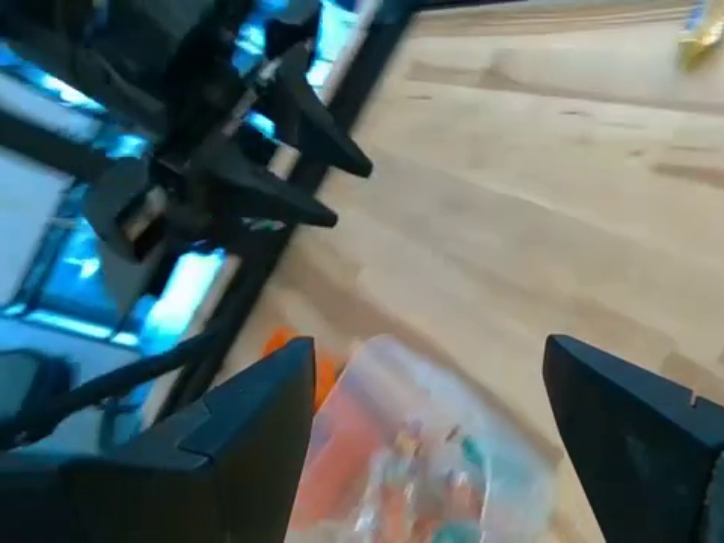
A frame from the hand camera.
am i right that point (257, 408) is further from camera than point (530, 242)
Yes or no? -> no
Looking at this photo, what's the depth of point (515, 139)? Tell me briefly. -> 40.6 centimeters or so.
How far are point (530, 242) and point (9, 326) from each other? Tell me briefly. -> ~335.7 centimeters
